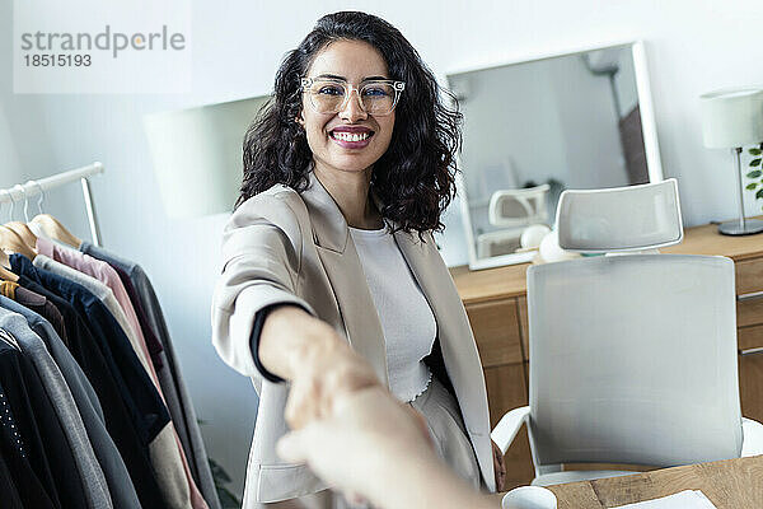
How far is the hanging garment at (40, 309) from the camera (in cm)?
170.3
